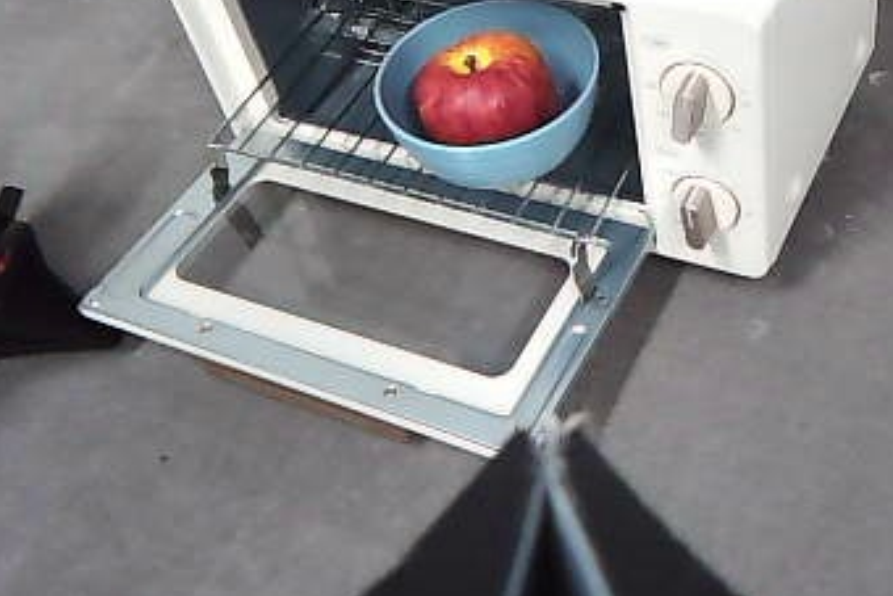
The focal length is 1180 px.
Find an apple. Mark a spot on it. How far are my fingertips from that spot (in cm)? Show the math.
Where the fingertips would meet: pixel (550, 458), depth ≈ 13.4 cm
Apple: pixel (487, 87), depth ≈ 59.3 cm
Forward = object depth − fingertip depth = 59.3 − 13.4 = 45.9 cm
Right of the fingertips ≈ -3.2 cm
Down from the fingertips ≈ -9.7 cm
Total distance = √(forward² + right² + down²) = √(45.9² + (-3.2)² + (-9.7)²) = 47.0 cm
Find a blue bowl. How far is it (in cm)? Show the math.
Pixel: (492, 166)
Edge pixels: (485, 1), (485, 187)
Apparent size = 187 − 1 = 186 px
Physical size ≈ 10.3 cm
Depth = focal length × physical size / apparent size = 1180 × 10.3 / 186 = 65.3 cm
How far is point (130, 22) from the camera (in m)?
0.926
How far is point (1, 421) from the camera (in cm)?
67.4
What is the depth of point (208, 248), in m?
0.749
